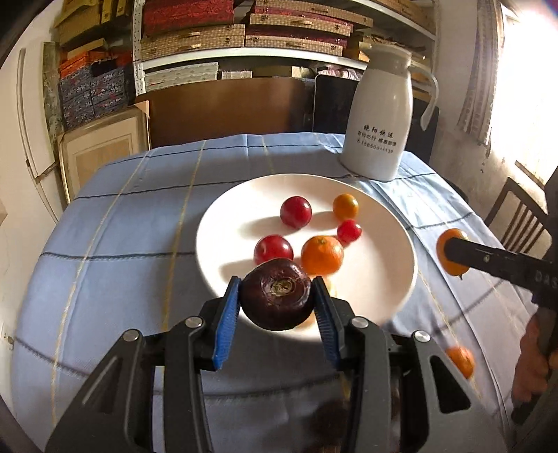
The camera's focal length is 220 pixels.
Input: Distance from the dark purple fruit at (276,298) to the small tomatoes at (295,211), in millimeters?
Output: About 169 millimeters
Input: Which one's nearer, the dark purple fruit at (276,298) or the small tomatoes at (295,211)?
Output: The dark purple fruit
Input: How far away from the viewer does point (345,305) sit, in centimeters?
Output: About 9.1 centimeters
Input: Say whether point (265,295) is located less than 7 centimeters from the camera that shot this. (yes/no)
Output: No
